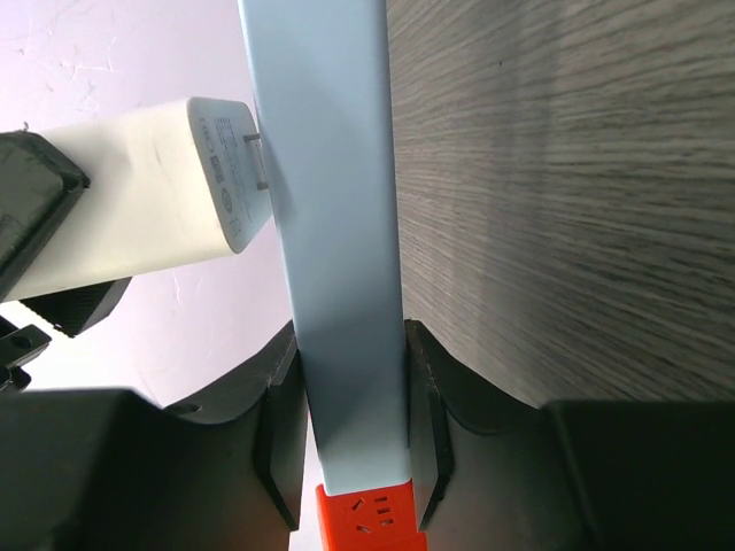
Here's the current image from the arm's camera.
### Camera distance of the spot at pixel [510, 379] in millimetres? Format: JSON
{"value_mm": 142}

### Guess how far the spot at pixel [30, 183] is from the lens. Give it in millimetres. Format: JSON
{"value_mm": 74}

### How far from the spot at pixel [79, 411] is the spot at pixel [283, 38] in millimetres? Format: JSON
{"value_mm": 74}

### How much extra distance from the camera does the spot at pixel [117, 83] have compared with the spot at pixel [357, 266] in millimetres? Format: JSON
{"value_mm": 316}

### Report the depth value at the spot at pixel [74, 229]. Give it in millimetres. Format: JSON
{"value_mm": 81}

### What's the depth of the spot at pixel [283, 38] in this frame in millimetres? Format: JSON
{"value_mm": 84}

### camera to the spot at pixel [79, 411] distance pls
Give it in millimetres. Format: JSON
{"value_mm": 34}

### Measure the straight-line distance from the spot at pixel [117, 83] to the spot at pixel [357, 266]. Give it in millimetres. Format: JSON
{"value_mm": 432}

